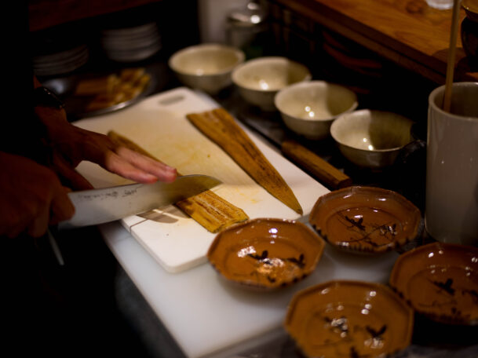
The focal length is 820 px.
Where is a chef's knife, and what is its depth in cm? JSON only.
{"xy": [132, 199], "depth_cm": 106.2}
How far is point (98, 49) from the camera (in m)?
1.56
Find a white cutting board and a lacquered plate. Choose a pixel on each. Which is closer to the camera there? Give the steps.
White cutting board: at (191, 158), depth: about 120.4 cm
Lacquered plate: at (265, 253), depth: about 98.9 cm
Depths: 98.9 < 120.4
Closer to the camera: lacquered plate
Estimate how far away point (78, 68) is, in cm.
149.1
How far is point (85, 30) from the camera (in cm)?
153.1
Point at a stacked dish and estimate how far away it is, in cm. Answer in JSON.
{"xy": [131, 42], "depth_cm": 149.9}
